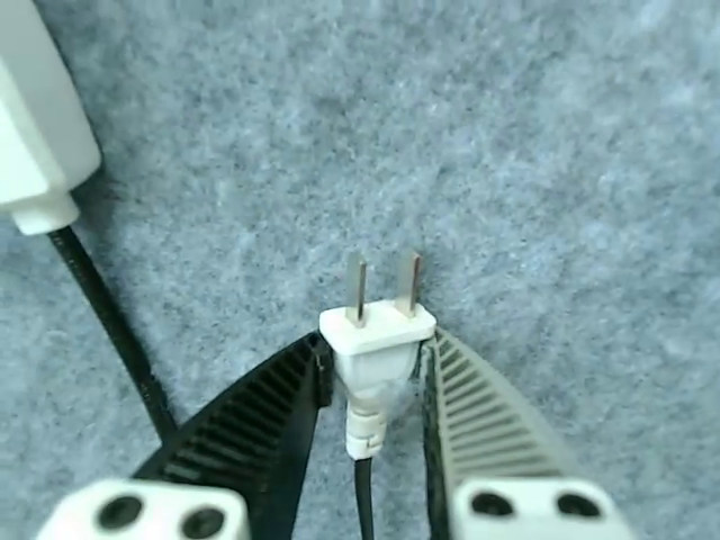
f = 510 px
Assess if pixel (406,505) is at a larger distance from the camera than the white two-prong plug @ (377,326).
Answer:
Yes.
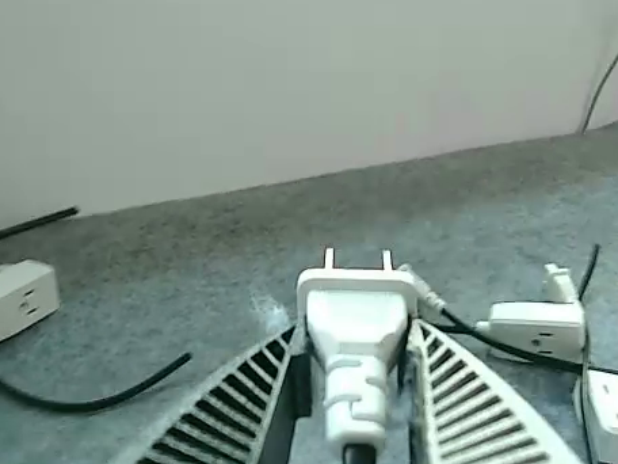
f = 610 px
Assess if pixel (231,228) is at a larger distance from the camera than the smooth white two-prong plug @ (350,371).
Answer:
Yes.
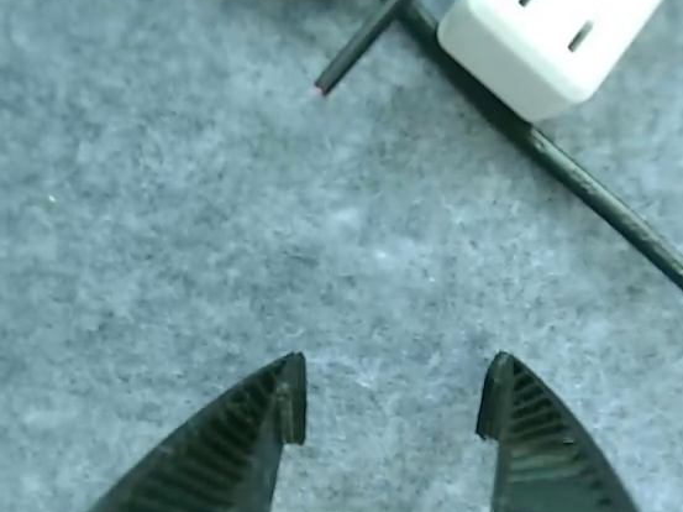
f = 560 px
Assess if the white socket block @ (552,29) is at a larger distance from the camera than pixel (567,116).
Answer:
No.
